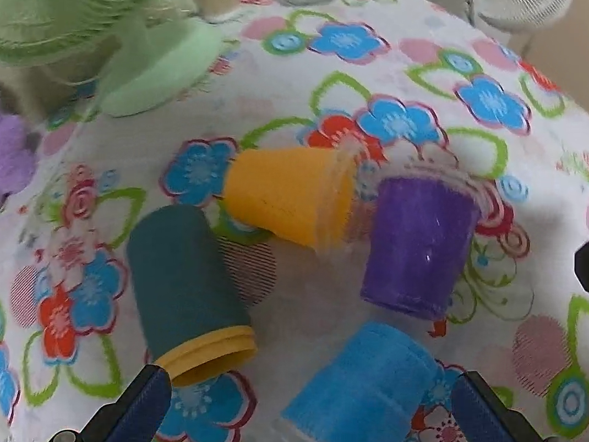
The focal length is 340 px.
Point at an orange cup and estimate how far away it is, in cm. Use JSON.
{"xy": [289, 197], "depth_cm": 18.6}
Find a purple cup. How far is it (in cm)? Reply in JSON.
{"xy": [416, 251], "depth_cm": 17.3}
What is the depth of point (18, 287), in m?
0.26
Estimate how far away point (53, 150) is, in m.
0.31
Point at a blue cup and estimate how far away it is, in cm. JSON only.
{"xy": [359, 409], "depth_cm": 14.7}
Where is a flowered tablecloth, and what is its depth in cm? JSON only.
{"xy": [359, 70], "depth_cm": 29.4}
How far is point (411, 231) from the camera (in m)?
0.17
